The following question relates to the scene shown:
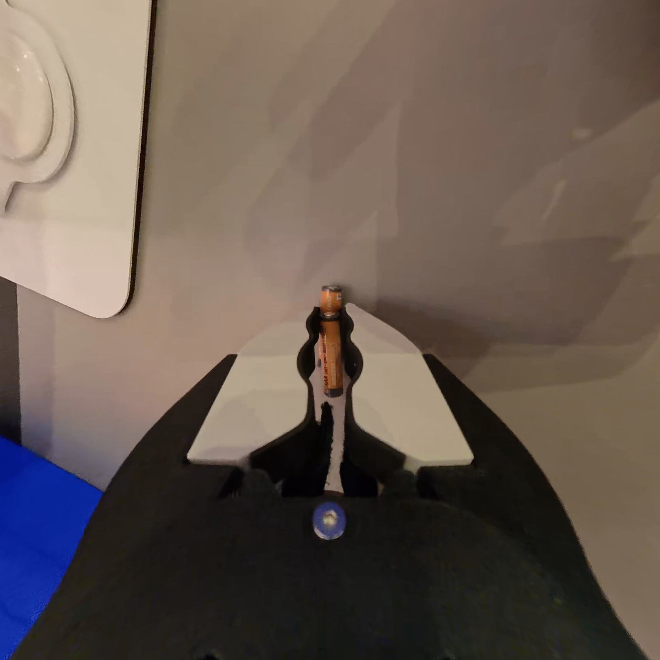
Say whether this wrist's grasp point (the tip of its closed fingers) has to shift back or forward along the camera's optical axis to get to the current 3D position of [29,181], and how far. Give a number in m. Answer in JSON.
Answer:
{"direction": "forward", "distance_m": 0.027}

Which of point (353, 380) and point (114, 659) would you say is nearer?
point (114, 659)

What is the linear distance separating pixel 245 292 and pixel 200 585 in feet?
0.44

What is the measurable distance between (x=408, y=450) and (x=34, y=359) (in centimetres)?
29.6

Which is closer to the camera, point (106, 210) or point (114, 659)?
point (114, 659)

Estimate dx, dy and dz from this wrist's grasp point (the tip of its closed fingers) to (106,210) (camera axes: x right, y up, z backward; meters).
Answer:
(-0.134, 0.061, -0.022)

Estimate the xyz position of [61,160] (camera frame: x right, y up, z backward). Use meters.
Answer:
(-0.155, 0.098, -0.160)

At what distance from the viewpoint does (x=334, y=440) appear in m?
0.16

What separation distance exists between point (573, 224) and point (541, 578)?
4.93 inches

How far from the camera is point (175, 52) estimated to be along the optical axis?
5.43 inches

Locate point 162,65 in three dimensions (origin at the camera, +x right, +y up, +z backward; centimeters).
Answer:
(-8.6, 13.5, -14.1)

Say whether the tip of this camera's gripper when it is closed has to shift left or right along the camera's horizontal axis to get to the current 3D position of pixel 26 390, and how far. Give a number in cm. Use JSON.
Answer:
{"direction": "left", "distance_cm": 25.4}

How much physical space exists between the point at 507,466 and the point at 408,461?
0.070 feet

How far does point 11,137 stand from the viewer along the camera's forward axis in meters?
0.16

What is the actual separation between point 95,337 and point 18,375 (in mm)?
102

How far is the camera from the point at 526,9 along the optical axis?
101 millimetres

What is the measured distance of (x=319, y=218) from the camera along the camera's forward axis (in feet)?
0.45

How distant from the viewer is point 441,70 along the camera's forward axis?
0.11 metres

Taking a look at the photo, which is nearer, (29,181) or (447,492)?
(447,492)

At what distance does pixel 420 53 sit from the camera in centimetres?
11.2

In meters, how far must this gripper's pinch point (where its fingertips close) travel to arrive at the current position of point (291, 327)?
0.04

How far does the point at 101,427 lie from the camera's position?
0.22 m

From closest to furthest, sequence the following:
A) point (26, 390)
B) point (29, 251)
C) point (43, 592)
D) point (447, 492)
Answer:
point (447, 492)
point (43, 592)
point (29, 251)
point (26, 390)

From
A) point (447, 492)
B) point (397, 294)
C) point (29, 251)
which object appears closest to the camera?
point (447, 492)

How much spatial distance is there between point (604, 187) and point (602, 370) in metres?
0.07

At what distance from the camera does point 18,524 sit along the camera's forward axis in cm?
18.8

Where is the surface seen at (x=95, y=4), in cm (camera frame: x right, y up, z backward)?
(-11.7, 16.3, -13.8)
